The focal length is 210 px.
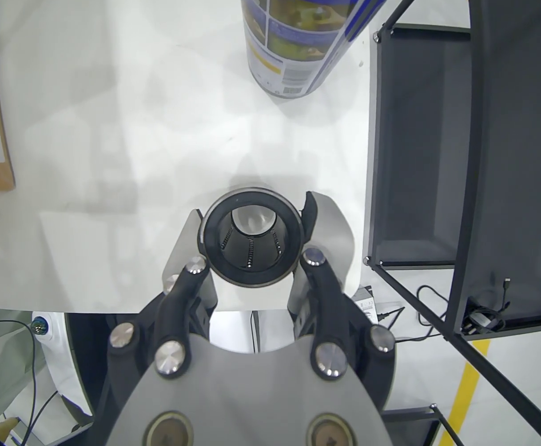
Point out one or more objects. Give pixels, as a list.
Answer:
- bearing [251, 243]

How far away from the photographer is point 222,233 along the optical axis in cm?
11.1

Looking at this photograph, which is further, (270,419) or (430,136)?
(430,136)

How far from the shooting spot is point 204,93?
15.6 cm

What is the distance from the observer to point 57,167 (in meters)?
0.167

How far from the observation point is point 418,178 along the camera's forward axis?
0.711 m

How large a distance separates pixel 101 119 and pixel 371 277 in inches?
38.36

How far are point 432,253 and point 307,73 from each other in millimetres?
895

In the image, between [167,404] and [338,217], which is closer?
[167,404]

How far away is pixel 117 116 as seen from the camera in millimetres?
158

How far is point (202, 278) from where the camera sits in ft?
0.276

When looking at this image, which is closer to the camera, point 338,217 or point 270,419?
point 270,419

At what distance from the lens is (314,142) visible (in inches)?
6.70

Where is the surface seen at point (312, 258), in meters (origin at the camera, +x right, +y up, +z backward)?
(0.016, -0.014, -0.086)

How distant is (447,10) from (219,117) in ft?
3.421

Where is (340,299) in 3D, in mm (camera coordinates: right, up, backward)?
(24, -26, -75)

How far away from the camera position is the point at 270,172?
17.6 cm

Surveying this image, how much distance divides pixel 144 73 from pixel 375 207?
29.45 inches
